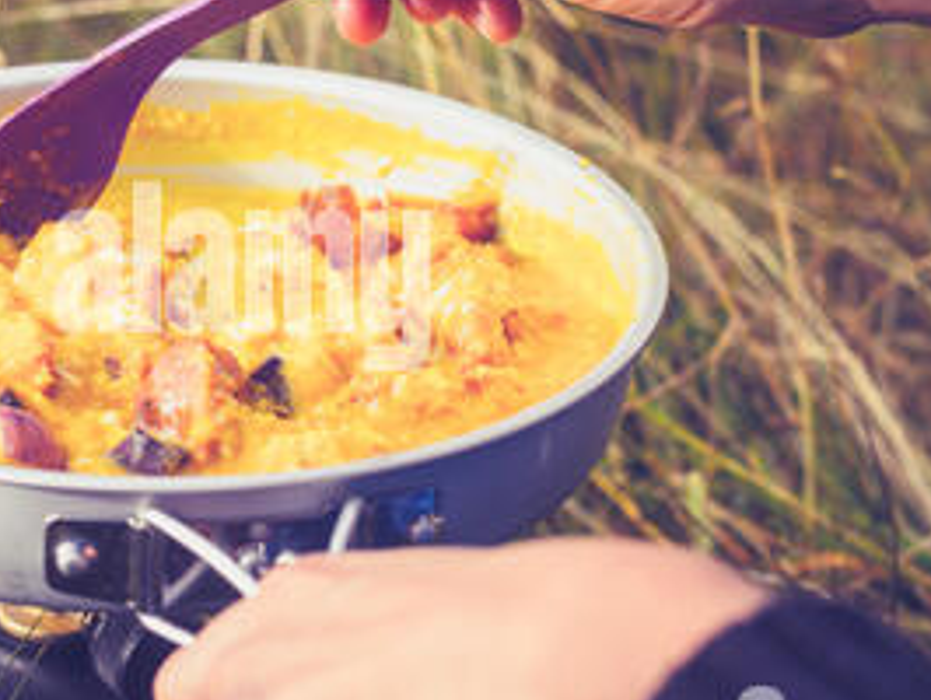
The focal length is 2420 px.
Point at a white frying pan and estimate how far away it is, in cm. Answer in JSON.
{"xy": [117, 509], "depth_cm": 40.1}
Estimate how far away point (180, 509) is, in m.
0.40
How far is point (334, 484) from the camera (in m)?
0.40
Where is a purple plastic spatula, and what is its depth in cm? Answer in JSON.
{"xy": [127, 71], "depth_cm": 50.7}
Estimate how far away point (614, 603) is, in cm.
36.7
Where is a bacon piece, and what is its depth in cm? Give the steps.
Position in the image: (187, 386)
Edges: (141, 425), (229, 351)
Apparent span = √((229 - 141)² + (425 - 351)²) = 115 px
Real span ≈ 2.1 cm
Distance = focal length · real span / apparent span = 2420 · 2.1 / 115 = 44.2 cm
